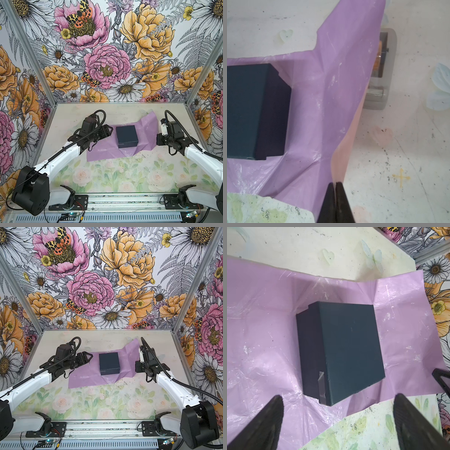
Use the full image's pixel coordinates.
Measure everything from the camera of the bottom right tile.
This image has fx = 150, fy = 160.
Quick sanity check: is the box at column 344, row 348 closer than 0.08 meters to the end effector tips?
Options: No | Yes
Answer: No
